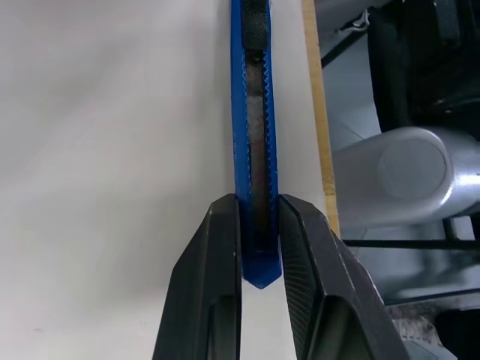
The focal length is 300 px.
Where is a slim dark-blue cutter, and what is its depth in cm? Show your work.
Location: (250, 112)
Endpoints: (233, 145), (275, 143)
Span in the image = √((275 - 233)² + (145 - 143)²) = 42 px
Actual span ≈ 1.4 cm
Distance from the camera = focal length × actual span / span in the image = 300 × 1.4 / 42 = 10.0 cm
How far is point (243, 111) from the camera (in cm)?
9.7
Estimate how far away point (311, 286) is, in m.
0.06
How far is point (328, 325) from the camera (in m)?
0.06
